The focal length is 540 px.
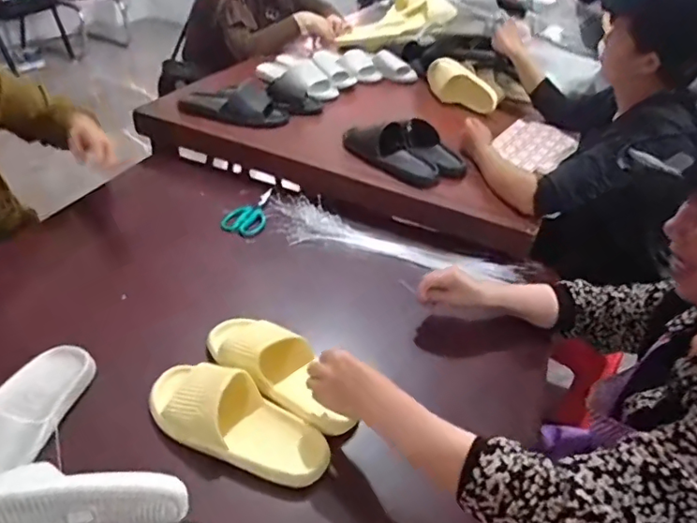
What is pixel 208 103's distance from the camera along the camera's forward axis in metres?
1.291

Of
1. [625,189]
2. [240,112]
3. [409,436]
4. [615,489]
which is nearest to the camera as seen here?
[615,489]

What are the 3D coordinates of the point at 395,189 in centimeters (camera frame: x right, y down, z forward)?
(9.9, -15.1, 113.5)

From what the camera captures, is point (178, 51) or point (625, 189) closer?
point (625, 189)

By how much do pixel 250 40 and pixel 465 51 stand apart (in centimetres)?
67.0

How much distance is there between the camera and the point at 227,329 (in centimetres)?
83.6

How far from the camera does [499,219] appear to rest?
1.058 m

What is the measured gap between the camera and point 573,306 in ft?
2.974

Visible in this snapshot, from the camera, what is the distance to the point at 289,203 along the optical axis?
3.801 feet

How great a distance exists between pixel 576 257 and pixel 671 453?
2.108 ft

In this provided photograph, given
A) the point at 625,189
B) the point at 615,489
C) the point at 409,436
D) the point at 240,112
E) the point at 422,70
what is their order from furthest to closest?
the point at 422,70 > the point at 240,112 > the point at 625,189 > the point at 409,436 > the point at 615,489

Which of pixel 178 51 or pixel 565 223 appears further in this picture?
pixel 178 51

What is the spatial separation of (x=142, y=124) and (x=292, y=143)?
369 millimetres

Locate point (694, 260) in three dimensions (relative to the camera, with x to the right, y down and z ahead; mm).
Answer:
(376, -2, 592)

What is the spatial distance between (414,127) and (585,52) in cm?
85.8

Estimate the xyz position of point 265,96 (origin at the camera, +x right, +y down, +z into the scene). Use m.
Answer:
(-0.204, -0.406, 1.321)

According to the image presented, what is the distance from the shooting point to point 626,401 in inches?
30.81

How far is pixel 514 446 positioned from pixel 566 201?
63.8cm

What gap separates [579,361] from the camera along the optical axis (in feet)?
4.461

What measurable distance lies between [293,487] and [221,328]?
272mm

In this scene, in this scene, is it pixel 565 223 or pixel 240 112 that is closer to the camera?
pixel 565 223

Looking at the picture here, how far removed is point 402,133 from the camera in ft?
4.005

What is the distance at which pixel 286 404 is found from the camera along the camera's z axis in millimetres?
743
